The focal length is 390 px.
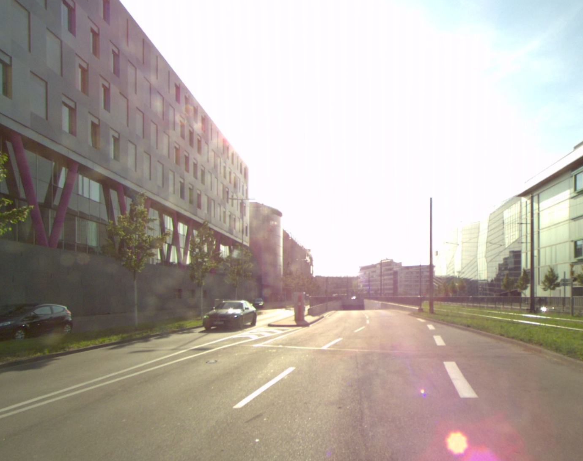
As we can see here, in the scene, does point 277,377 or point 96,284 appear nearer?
point 277,377

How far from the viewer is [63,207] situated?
32.7m

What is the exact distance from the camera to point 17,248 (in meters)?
28.2

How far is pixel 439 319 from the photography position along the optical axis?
61.3 ft

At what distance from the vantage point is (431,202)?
1170 inches

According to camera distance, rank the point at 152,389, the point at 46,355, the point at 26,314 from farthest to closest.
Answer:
the point at 26,314 > the point at 46,355 > the point at 152,389

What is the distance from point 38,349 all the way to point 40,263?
17.9 meters

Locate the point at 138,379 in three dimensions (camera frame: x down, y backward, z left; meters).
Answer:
(3.18, -8.60, 3.11)

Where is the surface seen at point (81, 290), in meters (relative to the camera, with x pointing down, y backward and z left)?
(4.91, -33.28, 15.36)

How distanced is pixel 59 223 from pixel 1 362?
22612 mm

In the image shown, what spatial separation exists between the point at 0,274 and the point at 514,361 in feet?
95.1

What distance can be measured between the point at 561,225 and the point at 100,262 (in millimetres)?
67217

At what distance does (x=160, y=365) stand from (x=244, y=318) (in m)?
10.7

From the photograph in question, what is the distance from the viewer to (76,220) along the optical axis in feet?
116

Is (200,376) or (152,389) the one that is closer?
(152,389)

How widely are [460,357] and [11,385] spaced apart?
936 centimetres

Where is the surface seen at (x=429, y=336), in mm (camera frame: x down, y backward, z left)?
(3494, -11875, -4645)

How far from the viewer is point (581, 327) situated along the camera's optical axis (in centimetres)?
1259

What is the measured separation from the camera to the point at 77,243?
35279 millimetres

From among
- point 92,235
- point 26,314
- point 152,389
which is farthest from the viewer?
point 92,235

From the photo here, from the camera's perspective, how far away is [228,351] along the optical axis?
12.1 m

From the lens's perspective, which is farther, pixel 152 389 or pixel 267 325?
pixel 267 325

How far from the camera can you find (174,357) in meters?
11.2
